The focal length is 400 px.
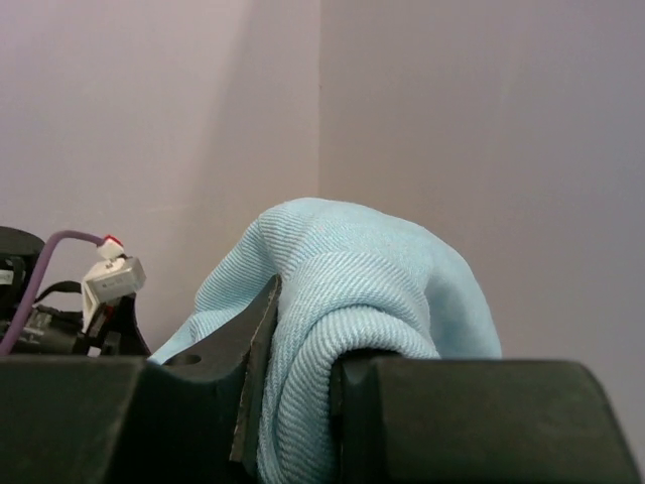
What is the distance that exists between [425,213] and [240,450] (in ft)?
2.16

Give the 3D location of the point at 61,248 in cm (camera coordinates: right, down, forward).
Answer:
(-44.2, 0.1, 66.2)

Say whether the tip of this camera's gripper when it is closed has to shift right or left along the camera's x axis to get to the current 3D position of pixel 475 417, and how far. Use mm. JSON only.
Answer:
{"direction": "right", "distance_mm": 18}

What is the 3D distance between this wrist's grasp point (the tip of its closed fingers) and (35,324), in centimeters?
34.7

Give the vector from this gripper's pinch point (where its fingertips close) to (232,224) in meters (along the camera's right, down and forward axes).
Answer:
(-0.184, -0.066, 0.679)

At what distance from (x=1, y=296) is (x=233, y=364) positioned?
1.255 ft

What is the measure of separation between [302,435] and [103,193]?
0.69m

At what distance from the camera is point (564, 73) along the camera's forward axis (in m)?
0.46

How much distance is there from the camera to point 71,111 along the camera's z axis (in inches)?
22.89

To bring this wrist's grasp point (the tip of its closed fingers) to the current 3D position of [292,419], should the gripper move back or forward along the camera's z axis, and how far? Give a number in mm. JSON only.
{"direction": "back", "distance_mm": 66}

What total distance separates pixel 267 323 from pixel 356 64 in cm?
71.5

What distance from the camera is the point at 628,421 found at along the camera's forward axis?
0.51 m

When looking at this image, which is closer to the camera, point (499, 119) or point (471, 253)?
point (499, 119)

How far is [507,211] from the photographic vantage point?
56.2 centimetres

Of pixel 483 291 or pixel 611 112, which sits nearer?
pixel 611 112

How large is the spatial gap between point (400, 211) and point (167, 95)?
449mm

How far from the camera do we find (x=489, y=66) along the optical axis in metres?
0.53

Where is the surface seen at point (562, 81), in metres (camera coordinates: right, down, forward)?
(0.286, -0.199, 0.465)

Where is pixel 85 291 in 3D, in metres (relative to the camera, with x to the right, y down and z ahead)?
(-0.220, 0.041, 0.362)

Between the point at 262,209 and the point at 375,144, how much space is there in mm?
279

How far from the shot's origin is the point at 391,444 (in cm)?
3.0

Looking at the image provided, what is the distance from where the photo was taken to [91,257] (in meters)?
0.70

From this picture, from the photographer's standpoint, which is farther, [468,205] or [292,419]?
[468,205]

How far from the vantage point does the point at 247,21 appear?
26.09 inches

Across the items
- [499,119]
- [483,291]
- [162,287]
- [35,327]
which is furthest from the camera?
[162,287]

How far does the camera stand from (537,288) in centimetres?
55.6

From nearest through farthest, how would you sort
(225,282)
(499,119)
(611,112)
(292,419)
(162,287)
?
(292,419)
(225,282)
(611,112)
(499,119)
(162,287)
